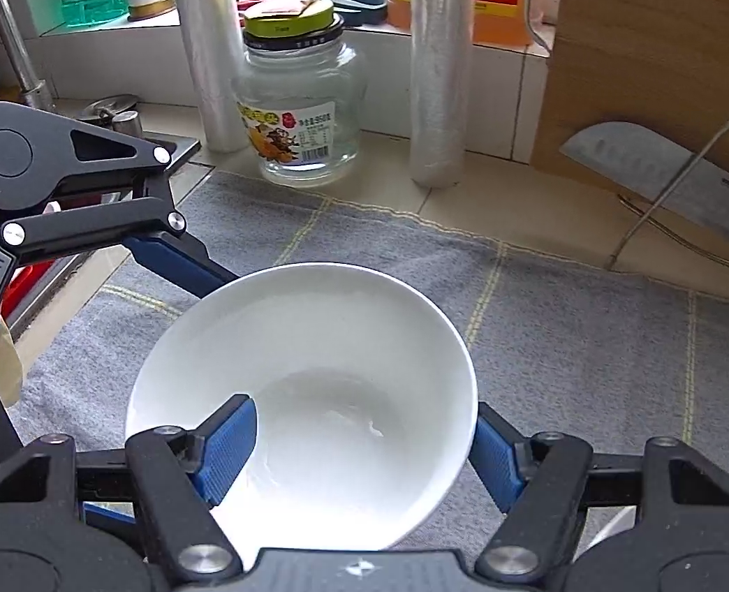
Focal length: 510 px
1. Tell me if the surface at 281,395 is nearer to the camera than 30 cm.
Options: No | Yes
Yes
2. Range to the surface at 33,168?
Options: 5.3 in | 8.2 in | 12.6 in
5.3 in
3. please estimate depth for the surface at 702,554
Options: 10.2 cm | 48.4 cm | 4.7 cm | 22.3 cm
4.7 cm
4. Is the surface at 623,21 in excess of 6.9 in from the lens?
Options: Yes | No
Yes
